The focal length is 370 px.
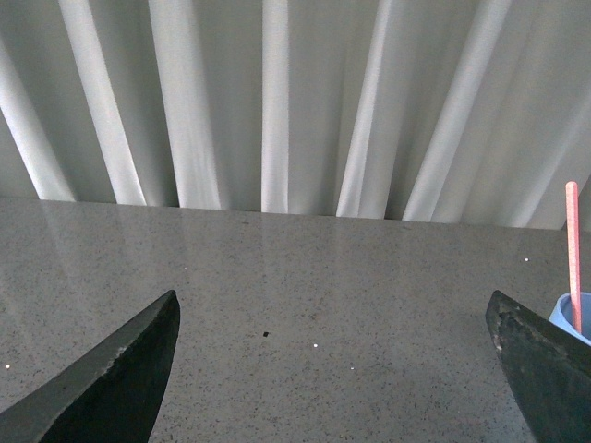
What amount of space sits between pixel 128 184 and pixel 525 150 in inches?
26.90

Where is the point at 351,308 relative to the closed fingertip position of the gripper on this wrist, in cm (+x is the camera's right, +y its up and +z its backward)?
(6.3, -8.3, -36.9)

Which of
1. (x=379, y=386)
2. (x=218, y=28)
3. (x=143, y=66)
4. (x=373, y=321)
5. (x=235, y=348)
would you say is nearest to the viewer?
(x=379, y=386)

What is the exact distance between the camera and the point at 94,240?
58.5 centimetres

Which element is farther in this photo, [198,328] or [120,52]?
[120,52]

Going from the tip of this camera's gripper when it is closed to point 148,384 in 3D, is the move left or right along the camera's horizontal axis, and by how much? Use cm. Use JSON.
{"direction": "left", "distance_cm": 4.2}

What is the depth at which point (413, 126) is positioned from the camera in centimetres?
59.3

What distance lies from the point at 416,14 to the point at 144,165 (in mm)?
482

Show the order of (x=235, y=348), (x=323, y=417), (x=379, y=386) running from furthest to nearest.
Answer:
(x=235, y=348) → (x=379, y=386) → (x=323, y=417)

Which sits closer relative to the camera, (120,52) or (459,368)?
(459,368)

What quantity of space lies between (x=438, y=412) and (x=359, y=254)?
0.261 meters

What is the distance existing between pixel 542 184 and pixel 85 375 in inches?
28.09

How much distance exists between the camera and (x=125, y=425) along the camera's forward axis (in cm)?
7.4

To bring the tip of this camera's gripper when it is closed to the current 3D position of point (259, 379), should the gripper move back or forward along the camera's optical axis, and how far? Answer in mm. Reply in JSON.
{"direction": "forward", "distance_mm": 277}

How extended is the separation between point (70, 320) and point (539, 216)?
2.439 feet

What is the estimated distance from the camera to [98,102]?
0.572 metres

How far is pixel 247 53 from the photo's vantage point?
55.0cm

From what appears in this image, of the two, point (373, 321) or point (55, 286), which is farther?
point (55, 286)

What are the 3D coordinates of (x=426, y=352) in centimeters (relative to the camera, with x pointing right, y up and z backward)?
(14.8, -14.2, -41.6)

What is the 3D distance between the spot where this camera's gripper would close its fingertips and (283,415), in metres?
0.291

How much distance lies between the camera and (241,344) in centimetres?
41.6

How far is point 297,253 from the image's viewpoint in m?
0.570

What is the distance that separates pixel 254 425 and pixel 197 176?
425 millimetres

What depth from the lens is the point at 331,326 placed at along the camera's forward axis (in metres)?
0.443

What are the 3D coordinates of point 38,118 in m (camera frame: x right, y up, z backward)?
(-0.428, 0.181, -0.608)

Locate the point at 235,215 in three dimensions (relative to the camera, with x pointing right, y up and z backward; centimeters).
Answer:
(-10.8, 2.1, -66.2)

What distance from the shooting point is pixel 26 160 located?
643 millimetres
